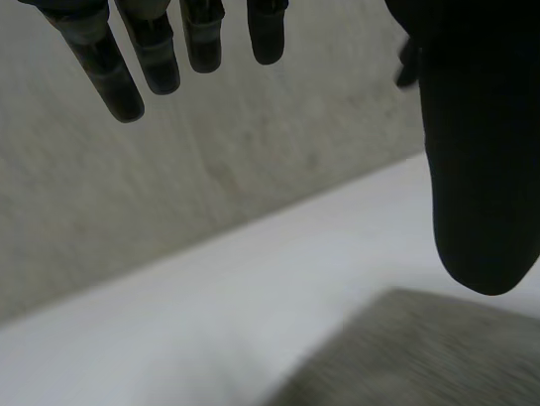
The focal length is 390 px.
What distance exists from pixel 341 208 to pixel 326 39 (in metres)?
0.308

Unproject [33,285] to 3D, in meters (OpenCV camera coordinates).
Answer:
(-0.367, 0.128, 0.607)

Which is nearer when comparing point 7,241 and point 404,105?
point 7,241

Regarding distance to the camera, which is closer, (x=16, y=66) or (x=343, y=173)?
(x=16, y=66)

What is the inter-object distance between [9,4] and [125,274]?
42.4 cm

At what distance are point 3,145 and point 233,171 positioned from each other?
0.342m

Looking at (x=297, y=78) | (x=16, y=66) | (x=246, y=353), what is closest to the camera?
(x=246, y=353)

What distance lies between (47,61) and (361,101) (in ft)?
1.720

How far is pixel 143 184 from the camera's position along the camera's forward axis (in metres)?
0.637

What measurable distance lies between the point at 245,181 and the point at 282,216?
0.095 m

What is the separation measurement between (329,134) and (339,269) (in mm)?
335

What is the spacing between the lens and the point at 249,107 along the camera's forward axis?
0.674 meters

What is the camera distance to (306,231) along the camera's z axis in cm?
61.1

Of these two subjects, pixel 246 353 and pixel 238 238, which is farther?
pixel 238 238

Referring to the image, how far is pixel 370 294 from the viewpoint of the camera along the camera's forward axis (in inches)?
15.43

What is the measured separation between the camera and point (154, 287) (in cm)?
62.0

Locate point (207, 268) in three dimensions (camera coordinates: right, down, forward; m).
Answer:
(-0.098, 0.103, 0.612)

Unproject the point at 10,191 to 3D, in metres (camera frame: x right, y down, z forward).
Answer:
(-0.385, -0.017, 0.582)

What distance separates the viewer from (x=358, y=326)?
35.0 cm

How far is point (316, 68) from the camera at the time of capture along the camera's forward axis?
0.702 meters

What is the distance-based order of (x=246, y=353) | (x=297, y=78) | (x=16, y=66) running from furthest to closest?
(x=297, y=78), (x=16, y=66), (x=246, y=353)

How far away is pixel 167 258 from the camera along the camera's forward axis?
0.664 metres

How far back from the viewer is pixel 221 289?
537mm
